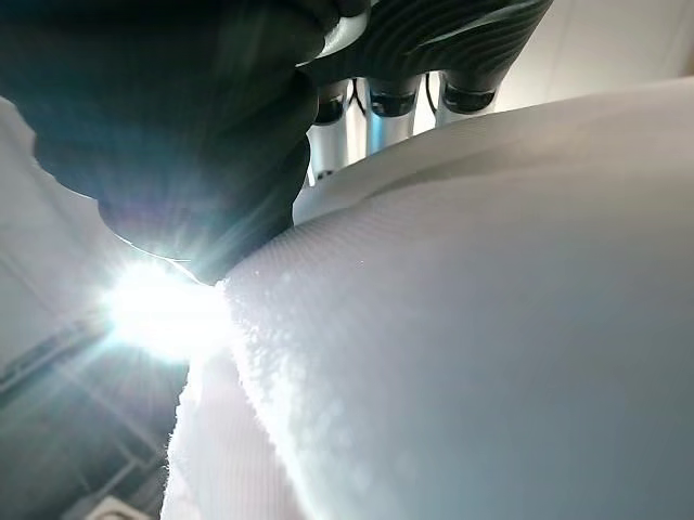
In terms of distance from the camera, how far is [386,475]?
63 mm

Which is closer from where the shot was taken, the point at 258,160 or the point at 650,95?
the point at 258,160

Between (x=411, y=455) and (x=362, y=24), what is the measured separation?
0.08 metres

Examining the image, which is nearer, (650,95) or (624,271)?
(624,271)

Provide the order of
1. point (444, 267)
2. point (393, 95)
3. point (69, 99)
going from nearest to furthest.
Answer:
point (69, 99), point (444, 267), point (393, 95)

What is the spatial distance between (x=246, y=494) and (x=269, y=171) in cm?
6.3

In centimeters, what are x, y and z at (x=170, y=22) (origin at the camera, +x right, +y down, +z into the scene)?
(-2.2, -3.4, 4.6)

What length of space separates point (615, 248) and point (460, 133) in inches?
2.29

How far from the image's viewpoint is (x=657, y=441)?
5.0cm

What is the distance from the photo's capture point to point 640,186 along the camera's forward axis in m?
0.07

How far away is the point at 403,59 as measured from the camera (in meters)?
0.09

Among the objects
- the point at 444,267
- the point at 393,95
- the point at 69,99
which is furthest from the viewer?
the point at 393,95

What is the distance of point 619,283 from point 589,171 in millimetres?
33

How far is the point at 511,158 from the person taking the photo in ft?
0.30

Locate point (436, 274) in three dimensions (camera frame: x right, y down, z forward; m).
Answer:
(0.022, 0.000, 0.074)

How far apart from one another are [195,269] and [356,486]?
6.0cm

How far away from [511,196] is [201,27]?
69 millimetres

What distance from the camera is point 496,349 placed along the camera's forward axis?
0.06 m

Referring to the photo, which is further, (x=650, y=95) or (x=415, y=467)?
(x=650, y=95)

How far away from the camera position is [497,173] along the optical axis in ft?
0.28

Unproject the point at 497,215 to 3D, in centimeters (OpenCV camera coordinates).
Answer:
(3.6, -1.3, 7.7)

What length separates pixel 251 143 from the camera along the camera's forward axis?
0.196ft

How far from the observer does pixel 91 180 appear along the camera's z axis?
0.07 m
